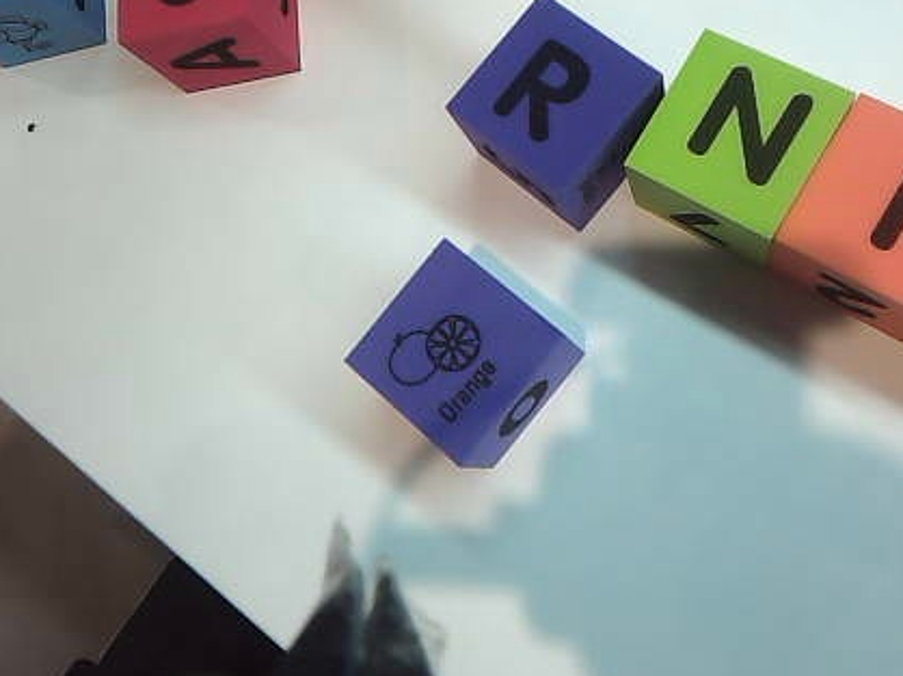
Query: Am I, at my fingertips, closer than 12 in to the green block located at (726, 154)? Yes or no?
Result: Yes
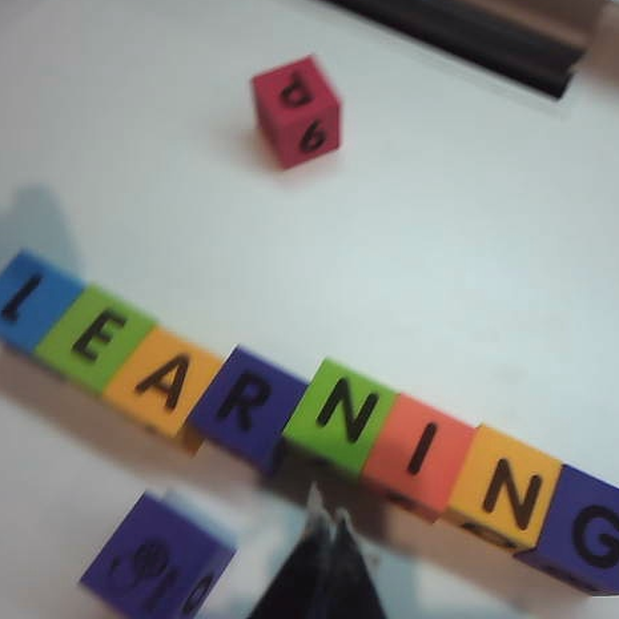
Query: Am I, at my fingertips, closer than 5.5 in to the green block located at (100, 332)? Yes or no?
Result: No
